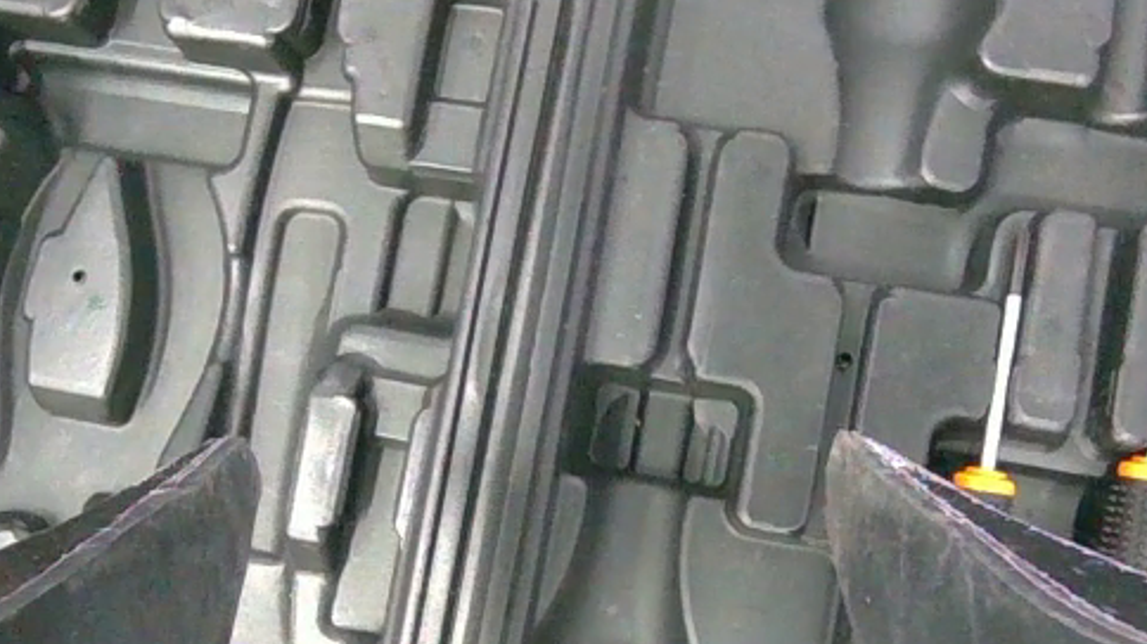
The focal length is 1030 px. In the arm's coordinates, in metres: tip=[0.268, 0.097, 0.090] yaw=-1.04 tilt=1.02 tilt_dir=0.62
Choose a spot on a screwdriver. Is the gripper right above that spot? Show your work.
Screwdriver: at (1133, 529)
Where the gripper would land: (581, 464)
Gap right in the picture ≈ 0.103 m
Gap up in the picture ≈ -0.013 m
Picture right, in the arm's axes = (cos(yaw), sin(yaw)) = (cos(-1.04), sin(-1.04)) = (0.506, -0.862)
Picture up, in the arm's axes = (-sin(yaw), cos(yaw)) = (0.862, 0.506)
Move = gap right × picture right + gap up × picture up = 0.103 × (0.506, -0.862) + (-0.013) × (0.862, 0.506) = (0.041, -0.095) m
Goal = tip + move = (0.268, 0.097) + (0.041, -0.095) = (0.309, 0.002) m
Length of the move = √(0.041² + (-0.095)²) = 0.103 m
Lined up (within 0.02 m)? 0.103 ≥ 0.02, so no
